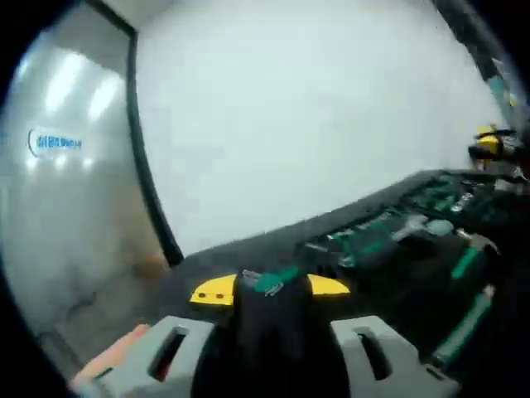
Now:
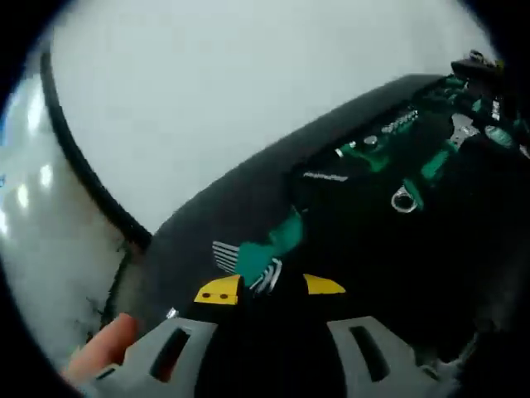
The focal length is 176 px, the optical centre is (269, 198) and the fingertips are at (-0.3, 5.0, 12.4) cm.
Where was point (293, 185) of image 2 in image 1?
[299, 252]
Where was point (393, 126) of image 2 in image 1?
[367, 224]
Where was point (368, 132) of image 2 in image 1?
[351, 226]
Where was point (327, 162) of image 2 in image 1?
[321, 240]
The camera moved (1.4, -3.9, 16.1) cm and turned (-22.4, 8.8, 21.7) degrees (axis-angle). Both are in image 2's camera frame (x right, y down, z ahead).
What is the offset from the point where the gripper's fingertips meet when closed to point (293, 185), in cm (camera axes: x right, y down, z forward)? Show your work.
Match in image 1: (299, 252)
Lens distortion: too large to triangulate
Depth by eye ≈ 18.7 cm
Right of the camera = (x − centre x) × depth / focal length = (293 − 269) × 18.7 / 176 = 2.5 cm
Down from the camera = (y − centre y) × depth / focal length = (185 − 198) × 18.7 / 176 = -1.4 cm
Offset = (right, down, depth) − fingertips = (2.5, -1.4, 18.7) − (-0.3, 5.0, 12.4) = (2.8, -6.4, 6.3) cm
Would closing now pinch that exact spot? no
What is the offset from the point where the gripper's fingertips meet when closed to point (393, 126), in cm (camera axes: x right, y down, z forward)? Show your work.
Match in image 1: (367, 224)
Lens distortion: too large to triangulate
Depth by eye ≈ 16.1 cm
Right of the camera ≈ 15.2 cm
Down from the camera ≈ -8.8 cm
Offset = (right, down, depth) − fingertips = (15.2, -8.8, 16.1) − (-0.3, 5.0, 12.4) = (15.5, -13.8, 3.7) cm
Would closing now pinch that exact spot? no
